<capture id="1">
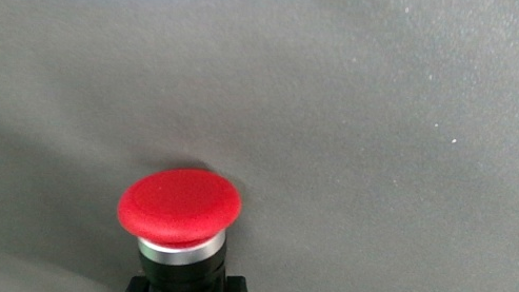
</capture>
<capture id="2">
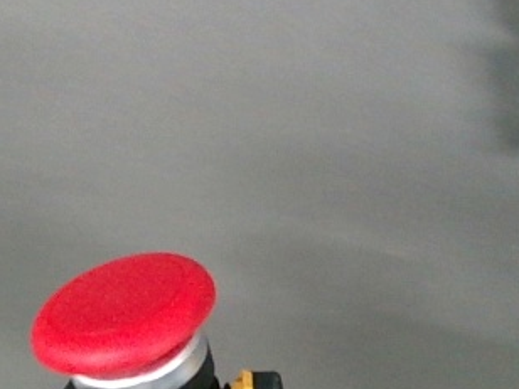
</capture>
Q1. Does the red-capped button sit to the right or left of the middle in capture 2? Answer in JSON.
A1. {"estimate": "left"}

